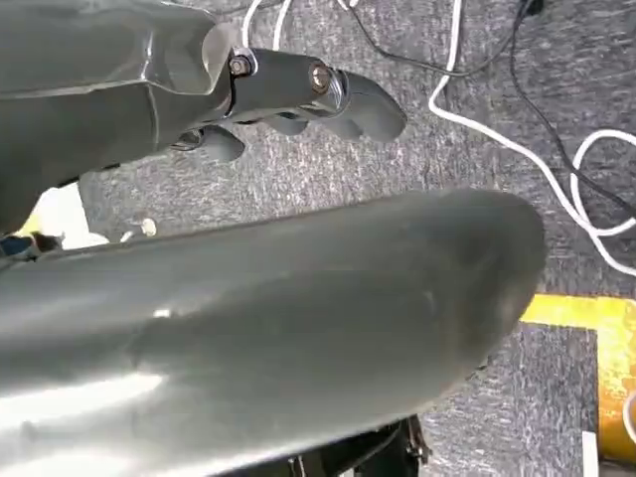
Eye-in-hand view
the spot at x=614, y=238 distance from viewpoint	537 mm
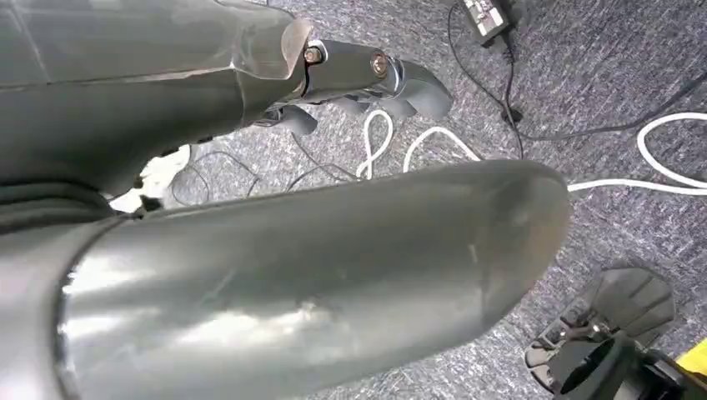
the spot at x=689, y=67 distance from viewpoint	447 mm
